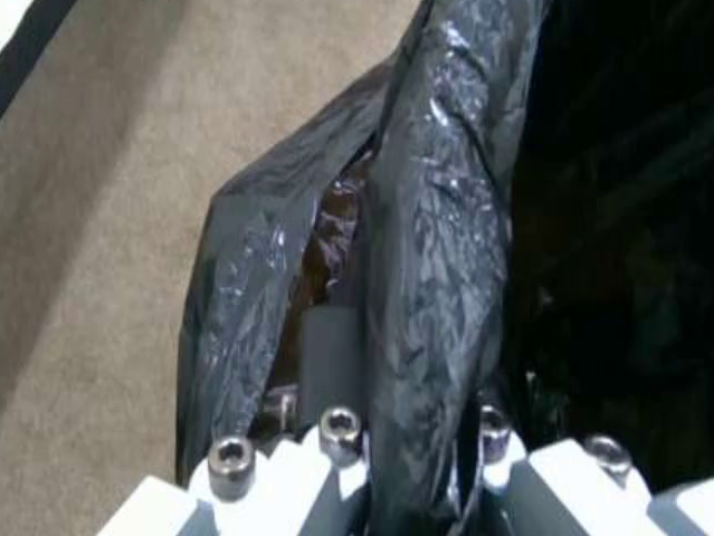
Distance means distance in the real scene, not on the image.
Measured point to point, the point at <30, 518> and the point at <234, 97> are 0.492 m apart.
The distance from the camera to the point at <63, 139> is 0.662 m.
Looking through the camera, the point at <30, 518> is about 0.476 m away.
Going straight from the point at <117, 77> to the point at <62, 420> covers 0.374 m.
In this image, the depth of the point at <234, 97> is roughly 0.793 m.
